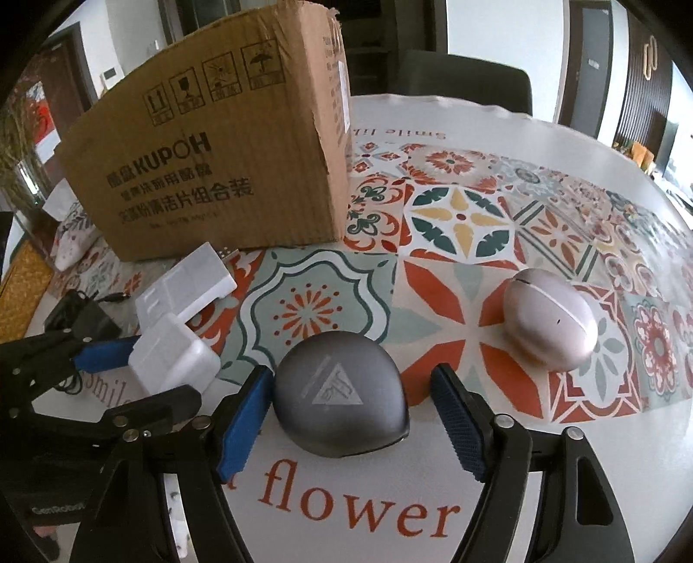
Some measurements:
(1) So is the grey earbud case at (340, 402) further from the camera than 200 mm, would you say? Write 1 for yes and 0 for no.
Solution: 0
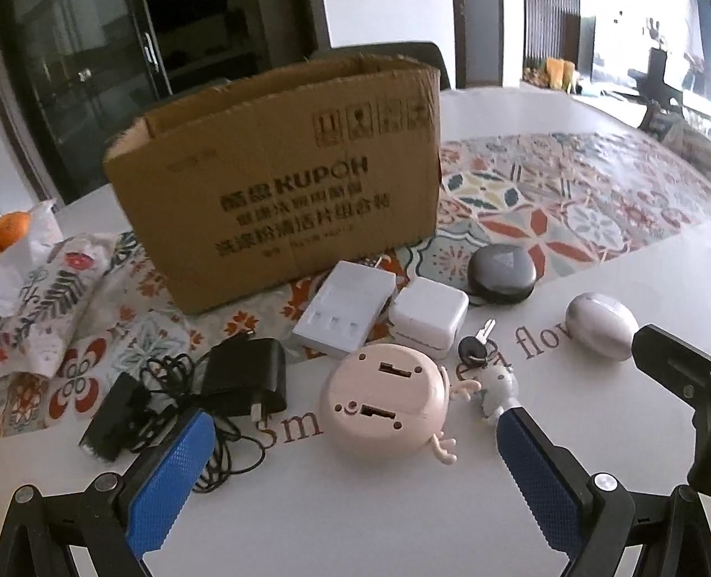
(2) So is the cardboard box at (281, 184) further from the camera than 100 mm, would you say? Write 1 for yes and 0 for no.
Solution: 1
